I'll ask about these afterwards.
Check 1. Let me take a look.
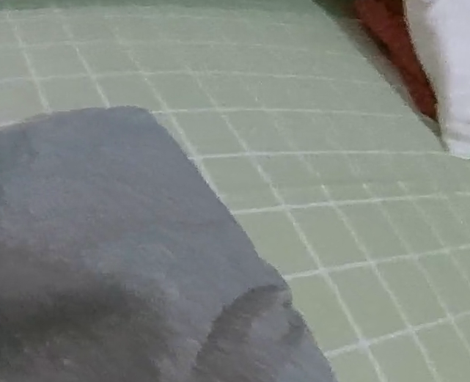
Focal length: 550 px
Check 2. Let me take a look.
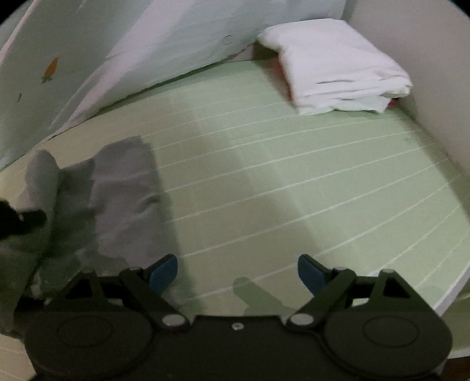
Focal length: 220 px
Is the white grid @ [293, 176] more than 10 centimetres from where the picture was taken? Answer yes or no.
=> Yes.
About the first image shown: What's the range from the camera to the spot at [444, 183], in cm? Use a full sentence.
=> Measured from the camera, the spot at [444, 183] is 40.8 centimetres away.
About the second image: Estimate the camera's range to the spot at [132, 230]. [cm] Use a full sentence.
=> The camera is separated from the spot at [132, 230] by 22.3 centimetres.
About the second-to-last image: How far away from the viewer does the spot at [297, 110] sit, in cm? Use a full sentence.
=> Relative to the camera, the spot at [297, 110] sits at a depth of 40.2 centimetres.
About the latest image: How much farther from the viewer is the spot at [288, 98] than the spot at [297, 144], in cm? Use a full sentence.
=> The range offset of the spot at [288, 98] beyond the spot at [297, 144] is 7.9 centimetres.
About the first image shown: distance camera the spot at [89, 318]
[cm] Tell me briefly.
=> The scene depth at the spot at [89, 318] is 21.3 centimetres.
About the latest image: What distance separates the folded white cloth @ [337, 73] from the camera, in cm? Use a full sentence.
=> The distance from the camera to the folded white cloth @ [337, 73] comes out to 31.1 centimetres.
